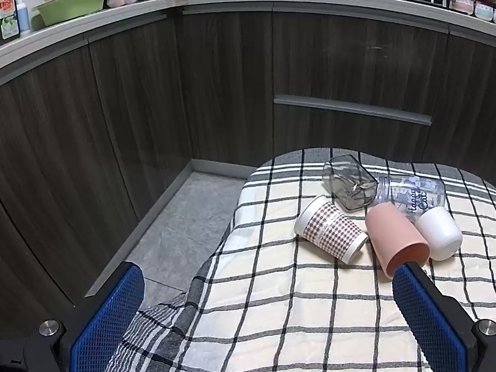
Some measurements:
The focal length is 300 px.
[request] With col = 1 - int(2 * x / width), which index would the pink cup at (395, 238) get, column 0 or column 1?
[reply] column 0
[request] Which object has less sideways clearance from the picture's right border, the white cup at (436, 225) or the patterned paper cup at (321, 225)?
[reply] the white cup
